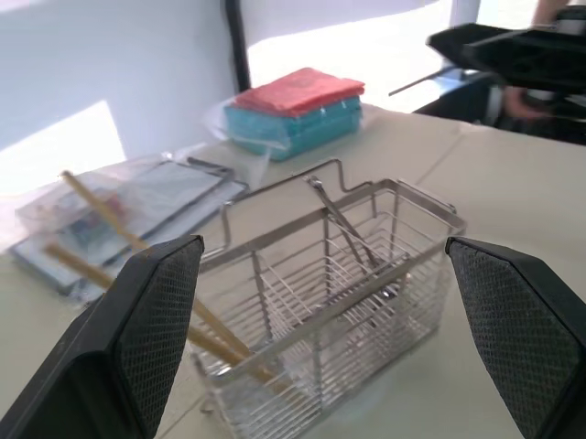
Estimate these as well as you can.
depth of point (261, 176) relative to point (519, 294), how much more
52.7 centimeters
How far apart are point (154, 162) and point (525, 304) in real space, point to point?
66.4 centimeters
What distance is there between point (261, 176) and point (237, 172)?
4.3 centimeters
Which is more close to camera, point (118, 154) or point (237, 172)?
Point (237, 172)
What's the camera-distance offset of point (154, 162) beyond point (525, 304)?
58.3 centimeters
